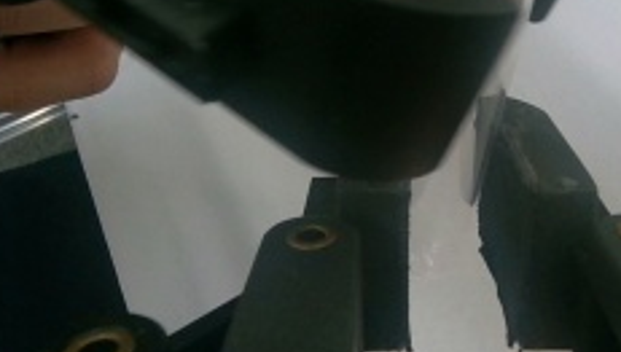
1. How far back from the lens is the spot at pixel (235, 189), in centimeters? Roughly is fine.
25cm
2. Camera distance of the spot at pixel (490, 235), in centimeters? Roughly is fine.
9cm
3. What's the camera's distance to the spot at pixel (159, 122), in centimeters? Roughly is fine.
28cm
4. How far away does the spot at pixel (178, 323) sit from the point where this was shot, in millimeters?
226mm
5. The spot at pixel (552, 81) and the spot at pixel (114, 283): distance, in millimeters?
226mm
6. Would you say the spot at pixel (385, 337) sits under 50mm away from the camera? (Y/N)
N
